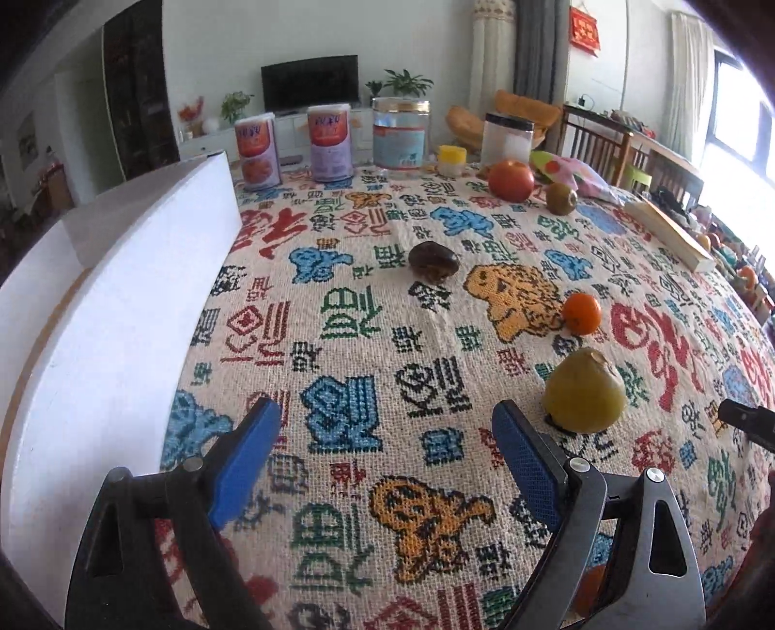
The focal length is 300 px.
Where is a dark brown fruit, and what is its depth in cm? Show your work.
Location: (432, 262)
Edge pixels: (409, 251), (454, 273)
Span in the image = √((454 - 409)² + (273 - 251)²) = 50 px
Actual span ≈ 4.0 cm
Distance = focal length · actual span / span in the image = 300 · 4.0 / 50 = 24.0 cm
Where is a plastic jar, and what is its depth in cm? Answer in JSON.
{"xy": [506, 137], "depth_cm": 38.3}
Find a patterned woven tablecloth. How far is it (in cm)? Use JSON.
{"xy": [367, 348], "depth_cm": 19.9}
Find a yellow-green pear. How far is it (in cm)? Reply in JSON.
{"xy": [584, 390], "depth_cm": 12.7}
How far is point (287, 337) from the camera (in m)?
0.204
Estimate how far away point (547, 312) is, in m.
0.222
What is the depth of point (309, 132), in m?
0.366
